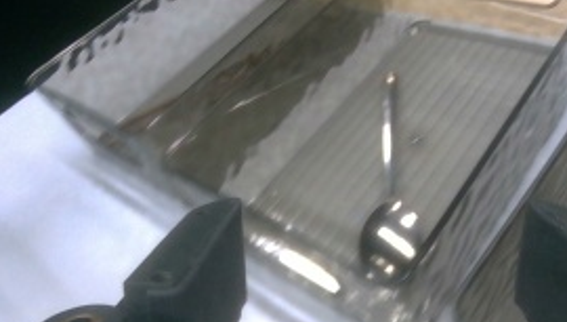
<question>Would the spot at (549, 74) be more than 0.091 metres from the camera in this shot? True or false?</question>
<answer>True</answer>
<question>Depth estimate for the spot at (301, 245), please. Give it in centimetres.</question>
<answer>19.4</answer>
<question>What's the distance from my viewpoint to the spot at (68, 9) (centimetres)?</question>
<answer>87.1</answer>
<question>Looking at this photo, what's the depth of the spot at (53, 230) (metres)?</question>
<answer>0.368</answer>
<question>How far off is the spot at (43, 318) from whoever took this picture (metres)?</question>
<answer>0.312</answer>
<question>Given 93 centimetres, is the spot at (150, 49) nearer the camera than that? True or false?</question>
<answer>True</answer>
